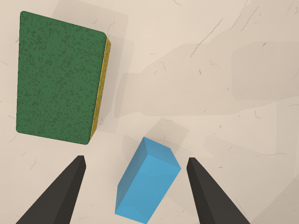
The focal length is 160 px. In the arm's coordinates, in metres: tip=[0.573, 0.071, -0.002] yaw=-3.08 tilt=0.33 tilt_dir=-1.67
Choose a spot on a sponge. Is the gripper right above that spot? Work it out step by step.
Sponge: pixel (59, 78)
Where the gripper would land: (134, 136)
Gap right in the picture ≈ -0.056 m
Gap up in the picture ≈ 0.060 m
Picture right, in the arm's axes = (cos(yaw), sin(yaw)) = (cos(-3.08), sin(-3.08)) = (-0.998, -0.062)
Picture up, in the arm's axes = (-sin(yaw), cos(yaw)) = (0.062, -0.998)
Move = gap right × picture right + gap up × picture up = -0.056 × (-0.998, -0.062) + 0.060 × (0.062, -0.998) = (0.060, -0.056) m
Goal = tip + move = (0.573, 0.071) + (0.060, -0.056) = (0.633, 0.015) m
Length of the move = √(0.060² + (-0.056)²) = 0.082 m
Lined up (within 0.02 m)? 0.082 ≥ 0.02, so no
